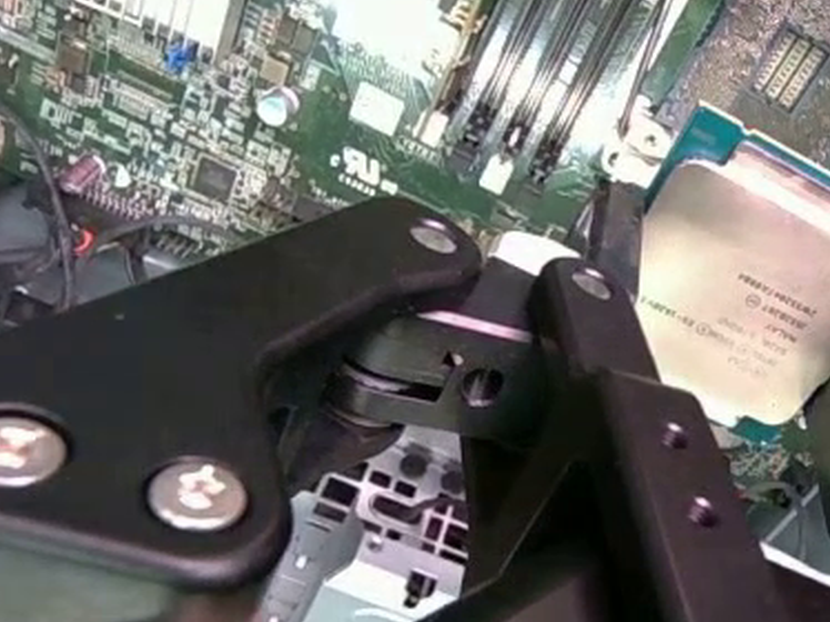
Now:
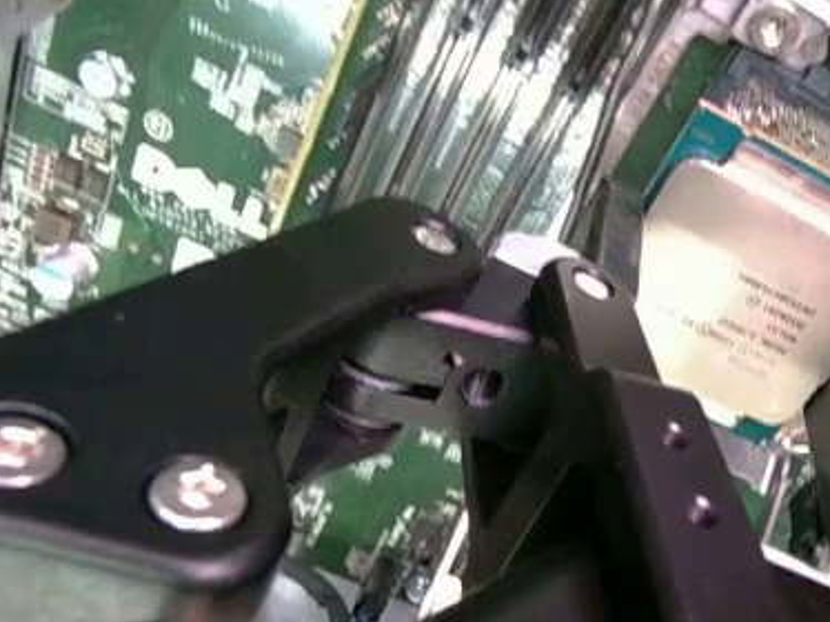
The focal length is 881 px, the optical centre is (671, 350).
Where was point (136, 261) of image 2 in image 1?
[328, 99]
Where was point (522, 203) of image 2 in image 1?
[612, 45]
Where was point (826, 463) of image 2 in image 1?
on the gripper
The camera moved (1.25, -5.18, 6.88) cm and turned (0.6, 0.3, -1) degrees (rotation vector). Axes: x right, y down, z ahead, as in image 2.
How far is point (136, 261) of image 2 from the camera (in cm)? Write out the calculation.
Same point in image 1: (328, 99)
Lens distortion: small
With the camera's turn undone = (328, 99) rotated by (-0.6, -0.3, 1) degrees = (328, 102)
Shift in x = 328 - 136 = 192 px
Pixels from centre = 328 - 671 = -343 px
Depth = (focal length * move right - pixels from centre * move ahead) / shift = (881 * 1.25 - (-343) * 6.88) / 192 = (1101.25 - (-2359.84)) / 192 = 3461.09 / 192 = 18.0 cm
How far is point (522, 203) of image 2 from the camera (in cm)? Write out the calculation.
Same point in image 1: (612, 45)
Lens distortion: small
With the camera's turn undone = (612, 45) rotated by (-0.6, -0.3, 1) degrees = (613, 54)
Shift in y = 54 - 203 = -149 px
Pixels from centre = 54 - 350 = -296 px
Depth = (focal length * move down - pixels from centre * move ahead) / shift = (881 * (-5.18) - (-296) * 6.88) / (-149) = (-4563.58 - (-2036.48)) / (-149) = -2527.1 / (-149) = 17.0 cm
